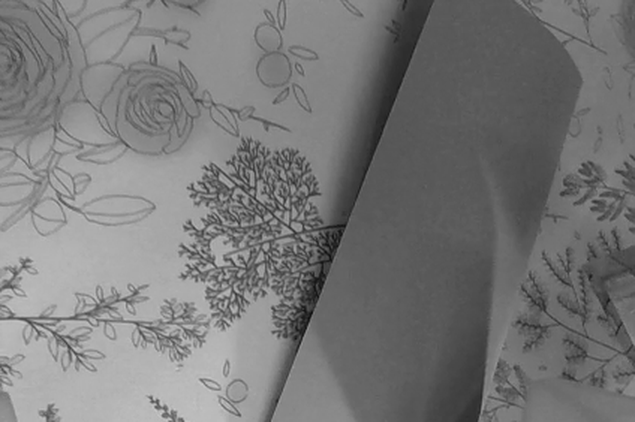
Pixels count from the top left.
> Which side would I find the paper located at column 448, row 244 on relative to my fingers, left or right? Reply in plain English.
It's right for the paper located at column 448, row 244.
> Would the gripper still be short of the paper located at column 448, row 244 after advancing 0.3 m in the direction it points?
No.
